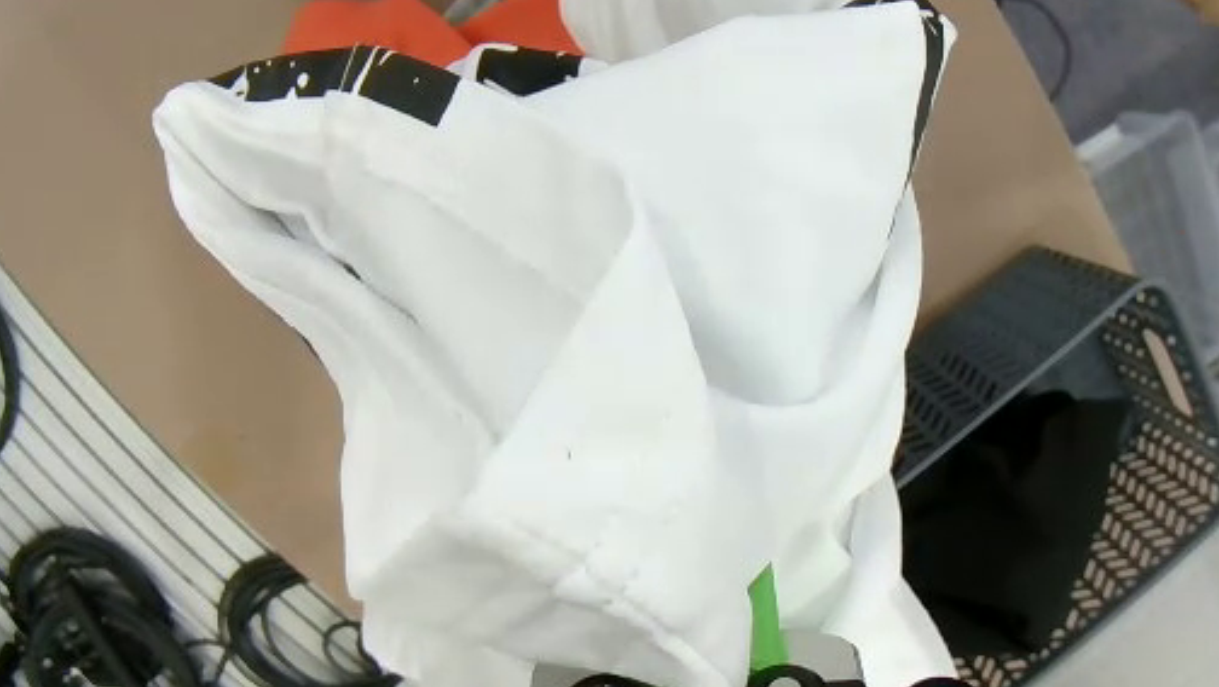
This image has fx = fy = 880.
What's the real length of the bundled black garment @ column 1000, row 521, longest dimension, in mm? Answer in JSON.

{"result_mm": 160}

